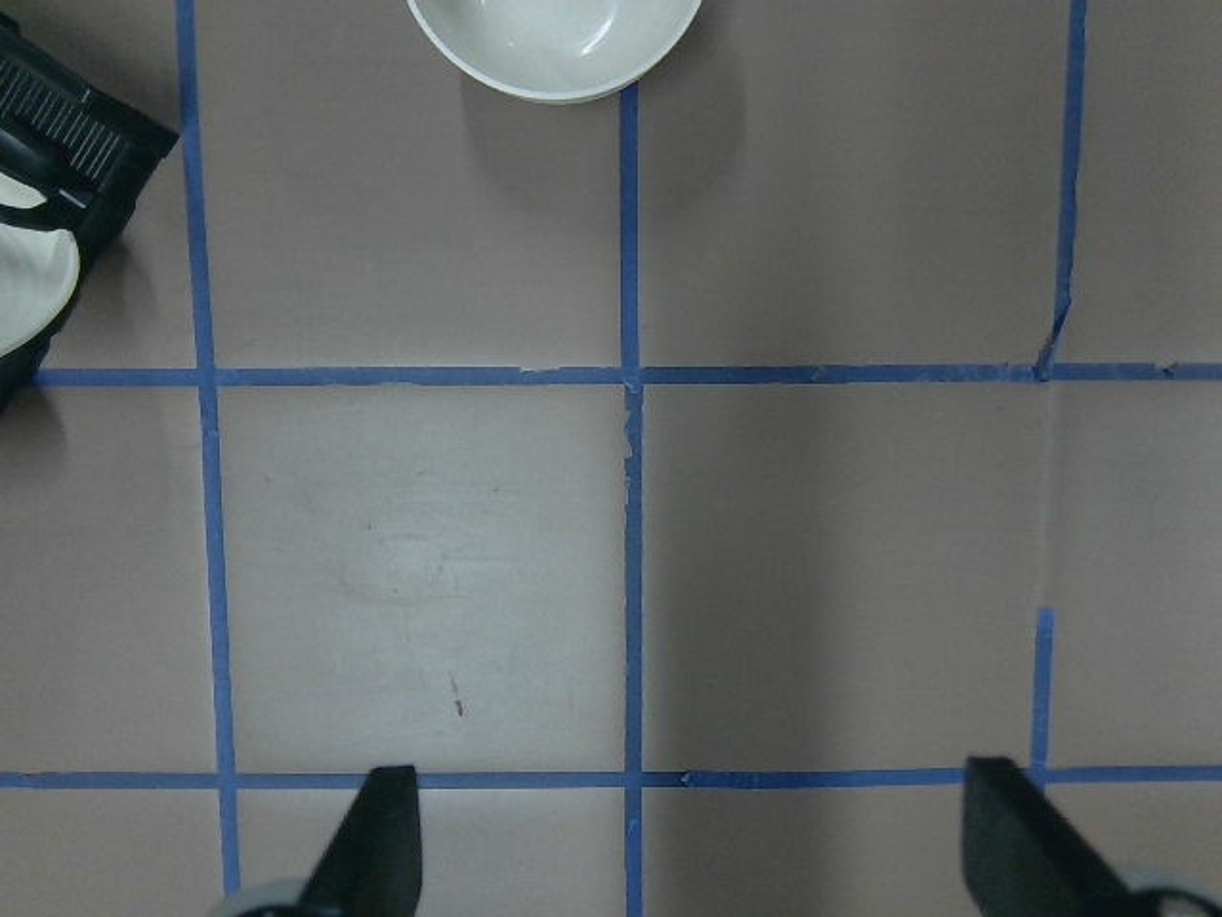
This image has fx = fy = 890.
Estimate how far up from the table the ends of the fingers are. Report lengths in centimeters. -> Approx. 34.6 cm
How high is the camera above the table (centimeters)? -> Approx. 49.9 cm
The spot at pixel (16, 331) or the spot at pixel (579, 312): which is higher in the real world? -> The spot at pixel (16, 331)
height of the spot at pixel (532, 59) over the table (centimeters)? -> Approx. 1.6 cm
